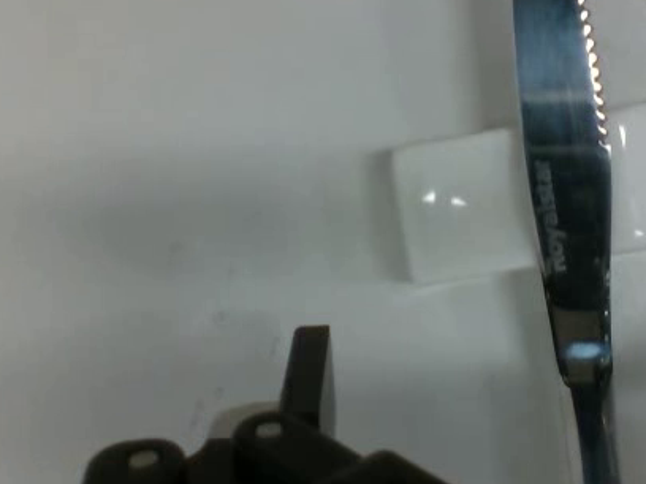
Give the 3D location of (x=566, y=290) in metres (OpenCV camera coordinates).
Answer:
(0.052, 0.010, 0.204)

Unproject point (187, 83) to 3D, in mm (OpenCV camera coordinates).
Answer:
(-33, -39, 237)

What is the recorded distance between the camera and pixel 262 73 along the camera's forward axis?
0.233 m

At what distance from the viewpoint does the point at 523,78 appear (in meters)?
0.203

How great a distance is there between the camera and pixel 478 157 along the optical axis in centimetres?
20.9

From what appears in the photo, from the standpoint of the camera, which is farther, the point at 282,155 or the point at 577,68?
the point at 282,155

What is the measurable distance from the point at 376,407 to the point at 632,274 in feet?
0.221

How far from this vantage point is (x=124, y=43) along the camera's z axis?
9.44 inches

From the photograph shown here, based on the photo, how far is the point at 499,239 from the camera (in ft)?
0.682

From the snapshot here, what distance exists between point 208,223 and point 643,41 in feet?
0.364

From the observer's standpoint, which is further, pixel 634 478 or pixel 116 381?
pixel 116 381

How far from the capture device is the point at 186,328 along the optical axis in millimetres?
237

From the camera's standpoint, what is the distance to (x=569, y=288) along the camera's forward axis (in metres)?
0.203

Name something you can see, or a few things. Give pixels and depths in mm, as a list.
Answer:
- white block (455,196): 210 mm
- knife (566,155): 200 mm

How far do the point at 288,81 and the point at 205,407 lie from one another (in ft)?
0.269

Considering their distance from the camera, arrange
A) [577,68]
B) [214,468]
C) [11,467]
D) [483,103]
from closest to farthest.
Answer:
1. [214,468]
2. [577,68]
3. [483,103]
4. [11,467]

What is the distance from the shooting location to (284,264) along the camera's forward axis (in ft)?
0.762

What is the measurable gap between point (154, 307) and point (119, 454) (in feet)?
0.349
